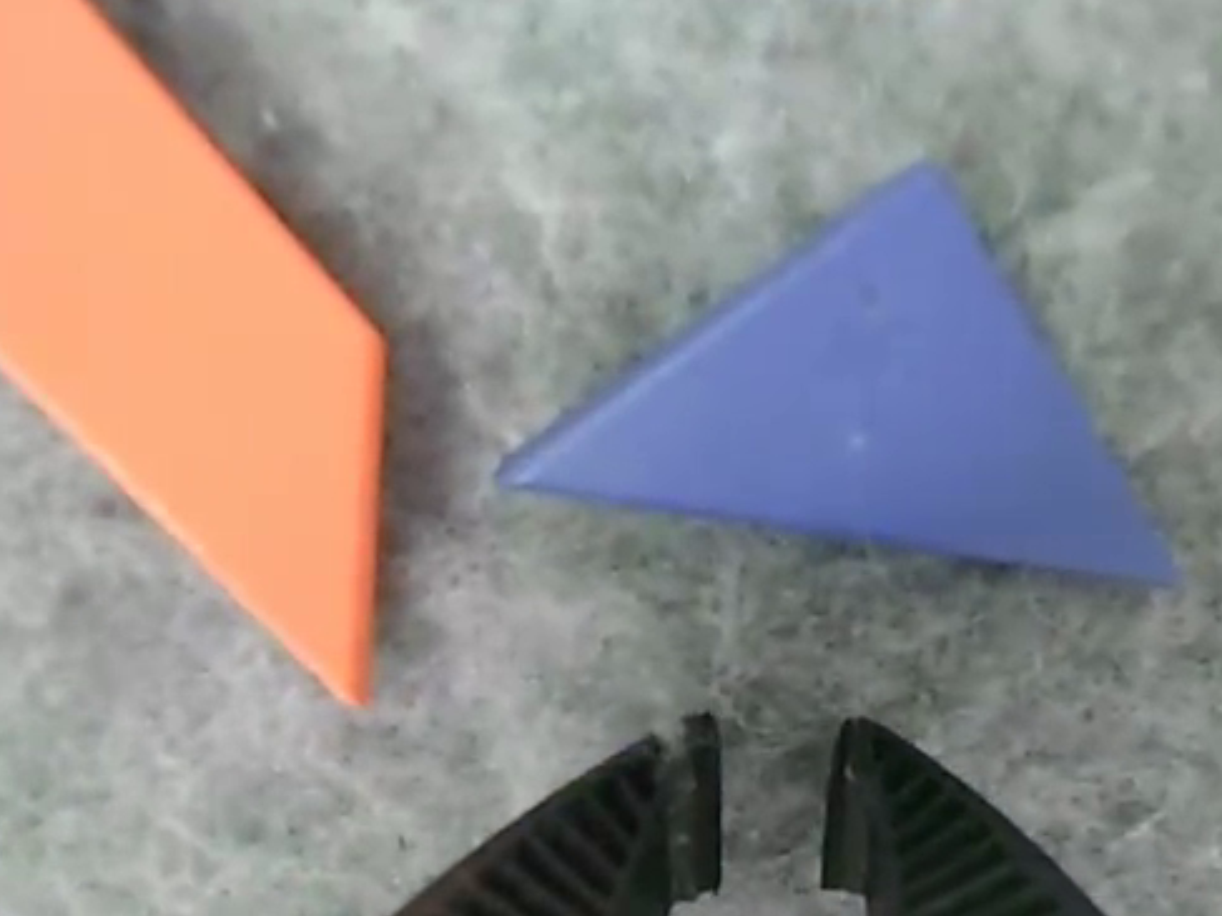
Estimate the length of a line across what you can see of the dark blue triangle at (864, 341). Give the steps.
Actual size ≈ 3.2 cm
Edges: (834, 536), (889, 179)
Apparent size = √((889 - 834)² + (536 - 179)²) = 361 px
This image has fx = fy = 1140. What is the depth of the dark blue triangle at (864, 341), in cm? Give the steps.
Distance from the camera = focal length × actual size / apparent size = 1140 × 3.2 / 361 = 10.1 cm
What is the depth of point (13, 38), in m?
0.091
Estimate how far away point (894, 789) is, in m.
0.111
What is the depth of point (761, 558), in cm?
11.7
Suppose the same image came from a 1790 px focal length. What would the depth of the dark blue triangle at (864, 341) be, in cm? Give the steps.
Distance from the camera = focal length × actual size / apparent size = 1790 × 3.2 / 361 = 15.9 cm
